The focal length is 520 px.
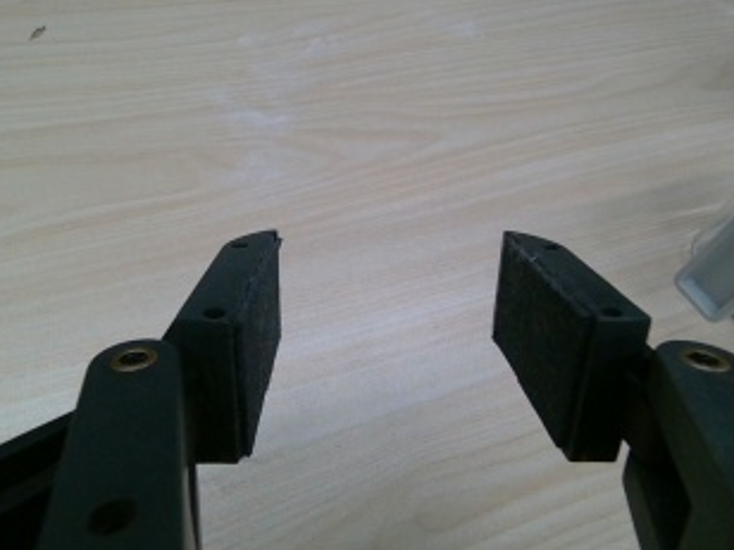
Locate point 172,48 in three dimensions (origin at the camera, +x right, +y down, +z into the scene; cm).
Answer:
(-11.3, -13.1, 29.7)

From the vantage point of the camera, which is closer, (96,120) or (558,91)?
(96,120)

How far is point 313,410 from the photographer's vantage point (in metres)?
0.173

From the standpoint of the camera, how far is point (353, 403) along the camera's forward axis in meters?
0.177

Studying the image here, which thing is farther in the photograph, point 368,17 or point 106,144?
point 368,17

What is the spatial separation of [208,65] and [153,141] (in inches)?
2.80

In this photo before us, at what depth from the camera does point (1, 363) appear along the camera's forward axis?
0.170 meters

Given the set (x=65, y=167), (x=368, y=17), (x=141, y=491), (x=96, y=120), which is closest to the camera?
(x=141, y=491)

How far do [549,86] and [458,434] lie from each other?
235 mm

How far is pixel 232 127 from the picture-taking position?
0.849ft

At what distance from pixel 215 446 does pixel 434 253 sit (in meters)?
0.155

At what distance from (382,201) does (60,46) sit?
0.208 m

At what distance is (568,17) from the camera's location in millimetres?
380

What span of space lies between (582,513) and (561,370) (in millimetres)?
102

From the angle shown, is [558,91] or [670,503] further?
[558,91]

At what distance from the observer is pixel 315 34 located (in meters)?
0.324

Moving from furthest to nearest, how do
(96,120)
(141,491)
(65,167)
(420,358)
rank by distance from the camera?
(96,120), (65,167), (420,358), (141,491)

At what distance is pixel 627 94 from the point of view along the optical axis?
324 millimetres

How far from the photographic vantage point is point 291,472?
0.160m

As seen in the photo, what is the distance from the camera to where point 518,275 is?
106mm

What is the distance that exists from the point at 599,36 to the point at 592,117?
0.355 feet

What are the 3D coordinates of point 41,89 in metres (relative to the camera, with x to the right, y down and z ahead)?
(-0.167, -0.096, 0.261)

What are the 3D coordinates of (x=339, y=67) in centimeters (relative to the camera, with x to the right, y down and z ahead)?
(-1.6, -12.2, 30.4)
